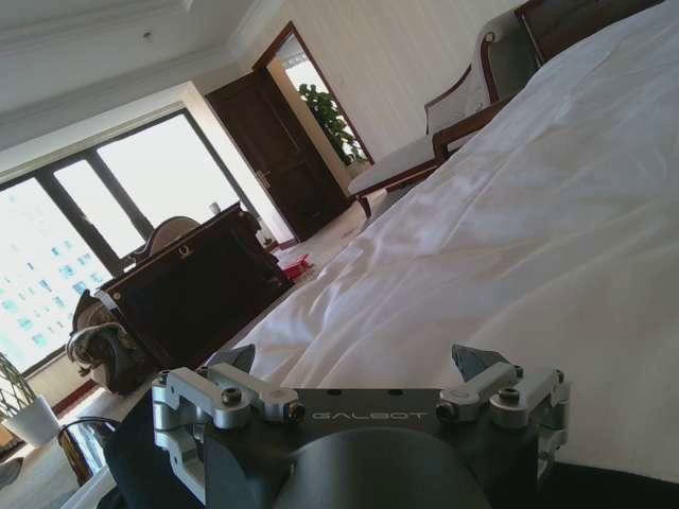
Q: Depth of point column 506, row 28 from the viewer? Give it in m. Round it.
A: about 2.5 m
Q: Distance of point column 36, row 150 from the lens? Give it in m. Round it.
A: about 3.9 m
Q: Quick one: depth of point column 116, row 40? Give it in m. Round it.
A: about 3.6 m
Q: Checking: how far is point column 36, row 150 from point column 506, row 28? Give it in m. Round it.
A: about 4.1 m
